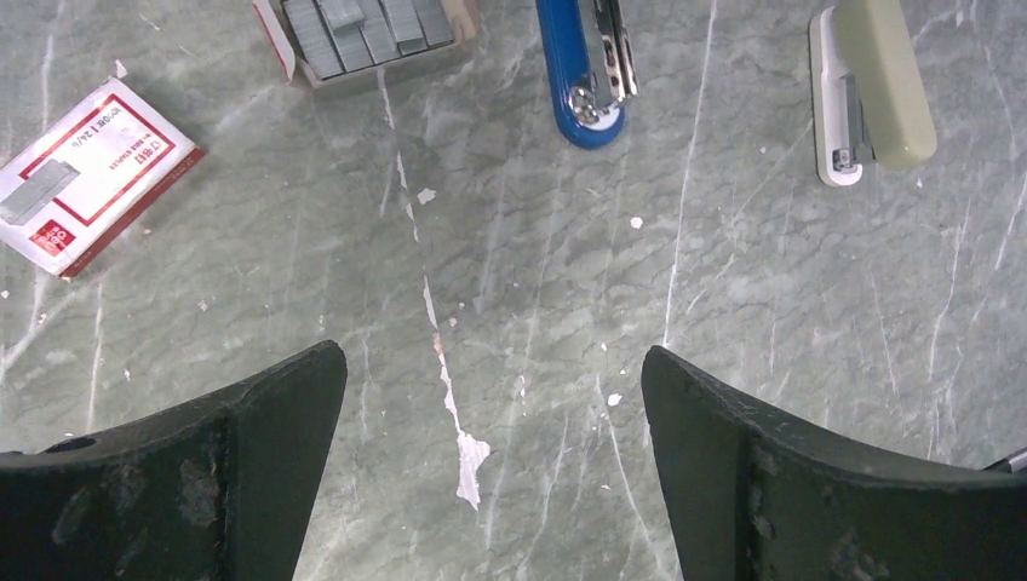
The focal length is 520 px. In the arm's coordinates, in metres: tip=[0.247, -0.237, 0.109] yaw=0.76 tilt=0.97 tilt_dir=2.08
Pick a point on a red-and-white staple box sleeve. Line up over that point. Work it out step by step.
Red-and-white staple box sleeve: at (91, 170)
Spot straight below the gripper: (426, 339)
Error right in the picture: about -0.128 m
Error up in the picture: about 0.063 m
Picture right, in the arm's axes = (cos(yaw), sin(yaw)) = (cos(0.76), sin(0.76)) = (0.725, 0.689)
Picture up, in the arm's axes = (-sin(yaw), cos(yaw)) = (-0.689, 0.725)
Move = error right * picture right + error up * picture up = -0.128 * (0.725, 0.689) + 0.063 * (-0.689, 0.725) = (-0.136, -0.043) m
Target = tip + move = (0.247, -0.237) + (-0.136, -0.043) = (0.111, -0.280) m
Length of the move = sqrt((-0.136)^2 + (-0.043)^2) = 0.143 m
Lined up before moving (within 0.02 m)? 0.143 >= 0.02, so no
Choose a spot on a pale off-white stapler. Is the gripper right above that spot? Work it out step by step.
Pale off-white stapler: at (866, 91)
Spot straight below the gripper: (426, 339)
Error right in the picture: about 0.234 m
Error up in the picture: about 0.138 m
Picture right, in the arm's axes = (cos(yaw), sin(yaw)) = (cos(0.76), sin(0.76)) = (0.725, 0.689)
Picture up, in the arm's axes = (-sin(yaw), cos(yaw)) = (-0.689, 0.725)
Move = error right * picture right + error up * picture up = 0.234 * (0.725, 0.689) + 0.138 * (-0.689, 0.725) = (0.075, 0.261) m
Target = tip + move = (0.247, -0.237) + (0.075, 0.261) = (0.322, 0.024) m
Length of the move = sqrt(0.075^2 + 0.261^2) = 0.272 m
Lined up (within 0.02 m)? 0.272 >= 0.02, so no
